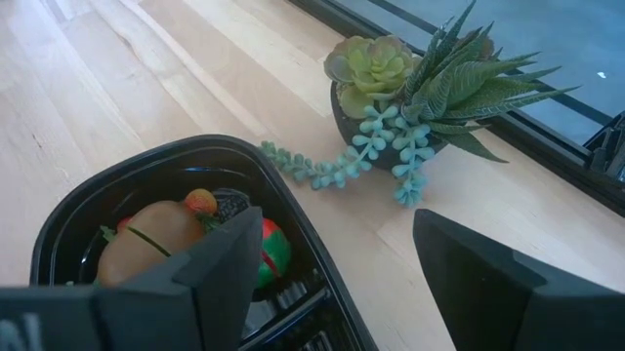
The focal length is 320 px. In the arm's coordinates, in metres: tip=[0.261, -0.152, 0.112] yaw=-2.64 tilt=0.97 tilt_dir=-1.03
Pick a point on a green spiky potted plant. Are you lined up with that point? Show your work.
Green spiky potted plant: at (397, 133)
Going straight down, the gripper lands at: (338, 288)
Offset right in the picture: about 0.043 m
Offset up in the picture: about 0.097 m
Picture right, in the arm's axes = (cos(yaw), sin(yaw)) = (cos(-2.64), sin(-2.64)) = (-0.877, -0.481)
Picture up, in the arm's axes = (-sin(yaw), cos(yaw)) = (0.481, -0.877)
Move = offset right * picture right + offset up * picture up = 0.043 * (-0.877, -0.481) + 0.097 * (0.481, -0.877) = (0.009, -0.106) m
Goal = tip + move = (0.261, -0.152) + (0.009, -0.106) = (0.270, -0.258) m
Distance to move = sqrt(0.009^2 + (-0.106)^2) = 0.106 m
Lined up (within 0.02 m)? 0.106 >= 0.02, so no
